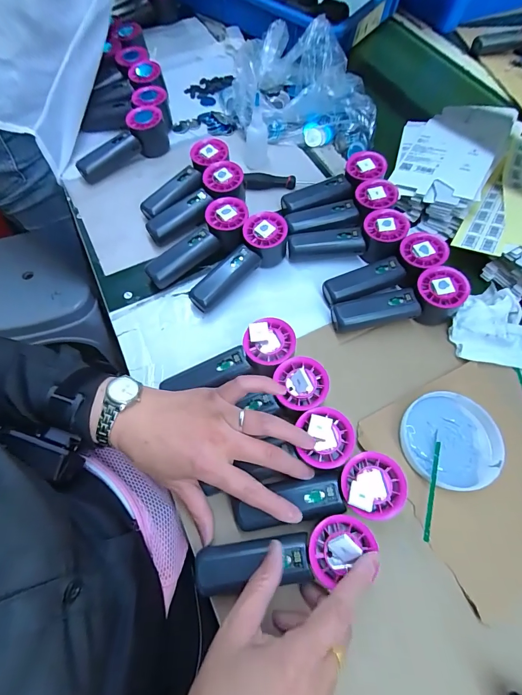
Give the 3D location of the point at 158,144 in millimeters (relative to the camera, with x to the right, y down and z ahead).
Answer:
(-174, -343, 585)

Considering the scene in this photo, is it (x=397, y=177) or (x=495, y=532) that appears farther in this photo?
(x=397, y=177)

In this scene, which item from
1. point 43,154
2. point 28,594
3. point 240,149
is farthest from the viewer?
point 240,149

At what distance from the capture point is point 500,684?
0.290m

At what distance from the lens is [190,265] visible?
0.468 m

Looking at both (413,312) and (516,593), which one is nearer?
(516,593)

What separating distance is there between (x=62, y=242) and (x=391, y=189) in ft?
2.337

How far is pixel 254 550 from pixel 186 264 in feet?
1.130

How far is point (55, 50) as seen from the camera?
0.508 meters

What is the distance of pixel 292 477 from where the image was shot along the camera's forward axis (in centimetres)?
32.2

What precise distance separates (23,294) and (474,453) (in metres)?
0.938

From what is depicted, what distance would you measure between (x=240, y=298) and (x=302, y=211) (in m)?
0.163

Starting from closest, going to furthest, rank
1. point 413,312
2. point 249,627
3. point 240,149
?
point 249,627 → point 413,312 → point 240,149

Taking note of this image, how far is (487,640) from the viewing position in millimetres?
301

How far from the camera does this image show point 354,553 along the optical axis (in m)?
0.279

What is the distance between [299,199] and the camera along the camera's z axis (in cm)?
51.3

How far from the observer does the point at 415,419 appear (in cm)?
38.1

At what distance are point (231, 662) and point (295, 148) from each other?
2.227 ft

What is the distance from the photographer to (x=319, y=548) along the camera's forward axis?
0.300 m

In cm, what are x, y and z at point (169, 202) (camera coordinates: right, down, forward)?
(-13.1, -20.8, 49.7)

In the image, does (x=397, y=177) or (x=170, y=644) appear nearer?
(x=170, y=644)

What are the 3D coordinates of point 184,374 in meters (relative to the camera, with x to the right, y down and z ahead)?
(-0.084, 0.030, 0.380)

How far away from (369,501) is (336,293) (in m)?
0.242
